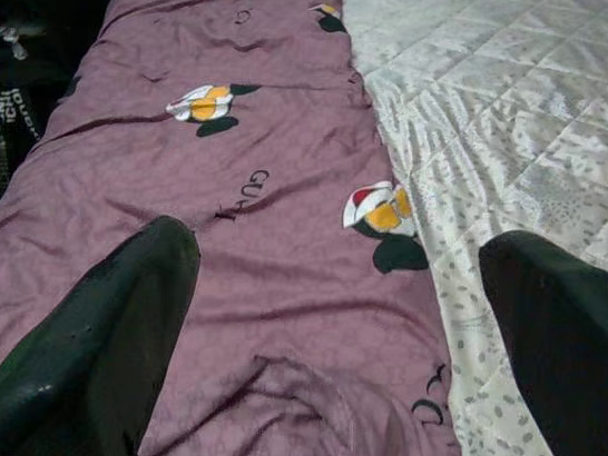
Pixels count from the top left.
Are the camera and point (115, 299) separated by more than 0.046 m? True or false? true
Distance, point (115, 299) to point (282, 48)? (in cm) Close to 70.7 cm.
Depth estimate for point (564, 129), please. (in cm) Around 53.2 cm.
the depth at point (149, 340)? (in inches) Close to 3.0 in.
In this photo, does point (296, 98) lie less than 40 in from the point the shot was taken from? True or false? true
